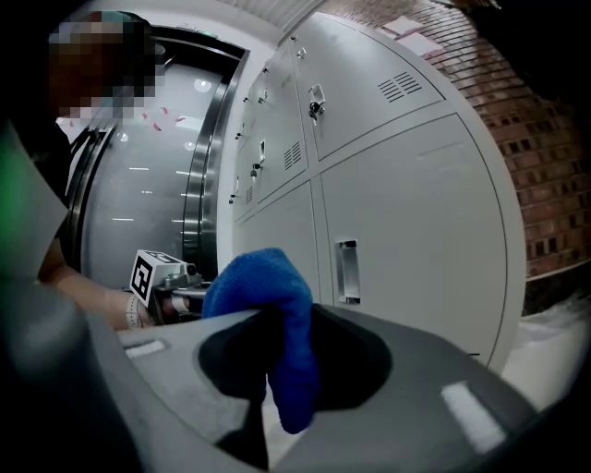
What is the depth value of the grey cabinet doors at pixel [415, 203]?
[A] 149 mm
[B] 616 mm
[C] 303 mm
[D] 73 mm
A
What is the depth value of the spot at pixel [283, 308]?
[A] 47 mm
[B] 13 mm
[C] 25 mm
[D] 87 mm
D
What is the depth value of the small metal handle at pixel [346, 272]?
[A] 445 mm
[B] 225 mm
B
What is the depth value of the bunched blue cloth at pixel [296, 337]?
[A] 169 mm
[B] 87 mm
B
